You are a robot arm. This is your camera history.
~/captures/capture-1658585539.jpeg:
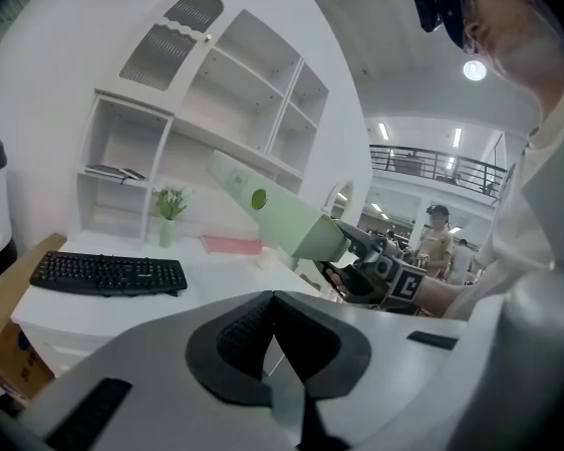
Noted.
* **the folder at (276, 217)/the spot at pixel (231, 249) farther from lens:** the spot at pixel (231, 249)
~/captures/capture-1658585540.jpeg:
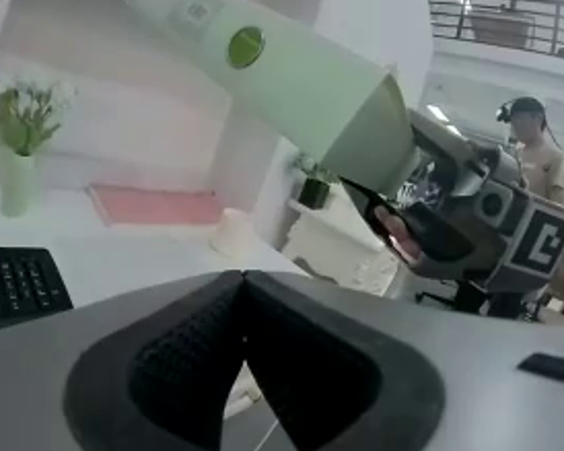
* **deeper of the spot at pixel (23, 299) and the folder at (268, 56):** the spot at pixel (23, 299)
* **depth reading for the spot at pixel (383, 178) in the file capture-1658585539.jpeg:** 3.93 m
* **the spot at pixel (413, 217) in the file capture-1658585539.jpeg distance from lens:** 3.66 m
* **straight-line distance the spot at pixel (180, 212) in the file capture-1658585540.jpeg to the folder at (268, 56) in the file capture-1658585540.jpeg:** 0.70 m
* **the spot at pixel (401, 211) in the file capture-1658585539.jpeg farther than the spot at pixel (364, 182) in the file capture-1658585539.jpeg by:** 1.86 m
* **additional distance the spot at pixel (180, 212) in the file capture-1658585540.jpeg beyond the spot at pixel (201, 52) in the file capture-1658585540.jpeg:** 0.61 m
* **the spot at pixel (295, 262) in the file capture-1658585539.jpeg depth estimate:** 1.45 m
